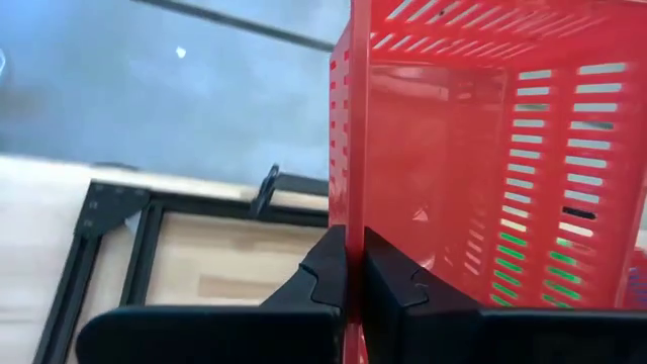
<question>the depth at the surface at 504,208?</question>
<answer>It's roughly 19.3 centimeters from the lens.</answer>
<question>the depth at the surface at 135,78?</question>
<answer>It's roughly 138.3 centimeters from the lens.</answer>
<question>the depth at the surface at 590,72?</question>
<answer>It's roughly 15.5 centimeters from the lens.</answer>
